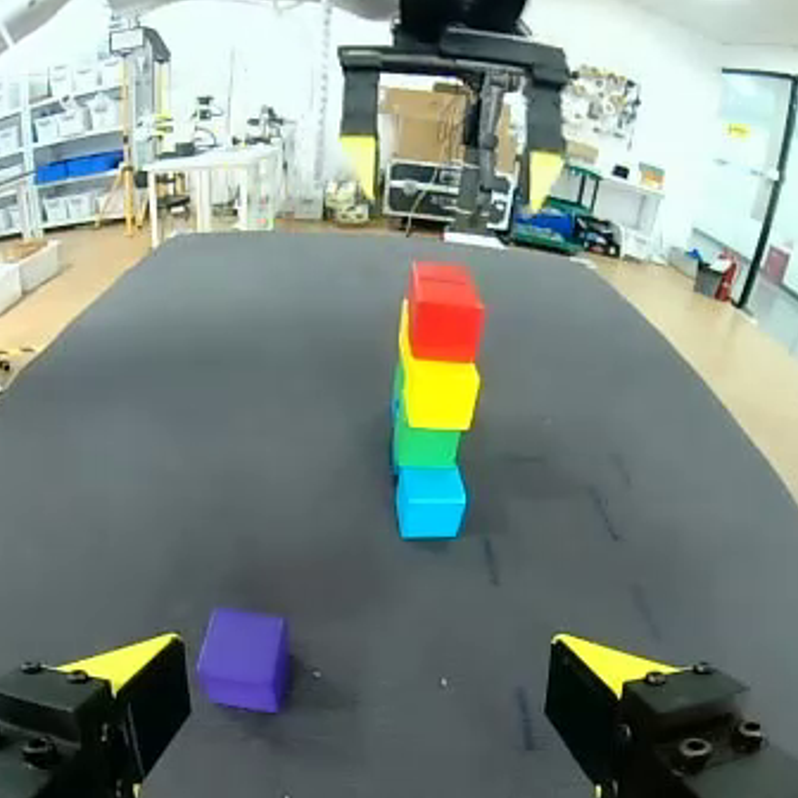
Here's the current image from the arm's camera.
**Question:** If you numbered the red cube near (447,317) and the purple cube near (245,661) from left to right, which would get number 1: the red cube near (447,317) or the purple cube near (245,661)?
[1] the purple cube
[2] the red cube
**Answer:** [1] the purple cube

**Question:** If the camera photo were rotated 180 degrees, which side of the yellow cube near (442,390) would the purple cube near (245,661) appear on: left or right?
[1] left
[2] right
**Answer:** [2] right

